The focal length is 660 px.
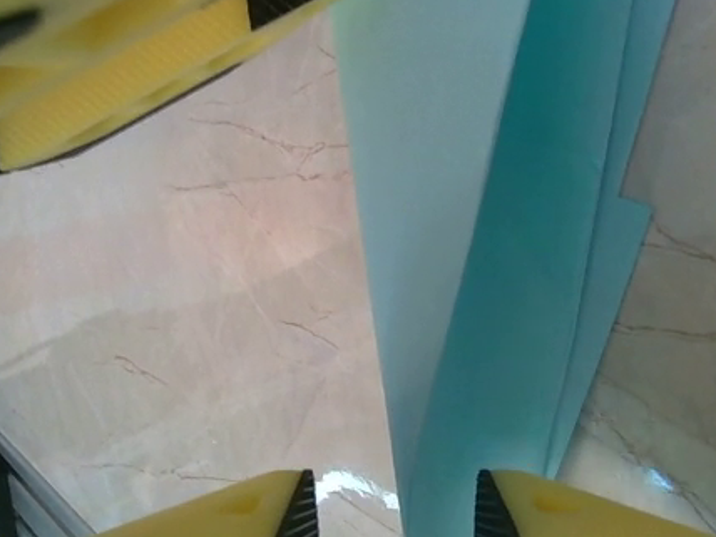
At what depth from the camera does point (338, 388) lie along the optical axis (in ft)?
0.47

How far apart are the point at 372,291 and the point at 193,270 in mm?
69

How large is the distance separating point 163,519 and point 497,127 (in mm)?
70

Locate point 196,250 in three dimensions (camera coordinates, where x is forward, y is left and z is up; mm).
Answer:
(174, 42, 5)

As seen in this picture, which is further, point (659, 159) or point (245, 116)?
point (245, 116)

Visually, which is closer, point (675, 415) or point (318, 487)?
point (675, 415)

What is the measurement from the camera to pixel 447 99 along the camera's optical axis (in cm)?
10.3

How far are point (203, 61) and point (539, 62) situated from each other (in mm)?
47

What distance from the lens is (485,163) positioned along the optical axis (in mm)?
102

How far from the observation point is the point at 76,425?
267mm

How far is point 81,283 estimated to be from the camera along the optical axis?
0.765ft

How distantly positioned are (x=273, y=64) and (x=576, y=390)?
0.09 meters

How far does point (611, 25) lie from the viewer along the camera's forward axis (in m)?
0.09

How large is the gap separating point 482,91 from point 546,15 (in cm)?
1.4

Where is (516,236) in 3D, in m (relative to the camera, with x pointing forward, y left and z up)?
(0.102, -0.025, 0.005)

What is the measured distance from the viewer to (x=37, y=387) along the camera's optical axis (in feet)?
0.95

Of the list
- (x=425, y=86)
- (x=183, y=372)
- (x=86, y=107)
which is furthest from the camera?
(x=183, y=372)

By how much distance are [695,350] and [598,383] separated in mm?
16

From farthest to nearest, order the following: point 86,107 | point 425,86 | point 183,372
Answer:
point 183,372, point 425,86, point 86,107

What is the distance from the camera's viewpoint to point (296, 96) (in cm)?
13.4

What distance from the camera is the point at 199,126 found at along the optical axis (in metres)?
0.16

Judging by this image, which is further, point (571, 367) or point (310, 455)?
point (310, 455)

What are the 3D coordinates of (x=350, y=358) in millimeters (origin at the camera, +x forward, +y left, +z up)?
(139, 1, -19)
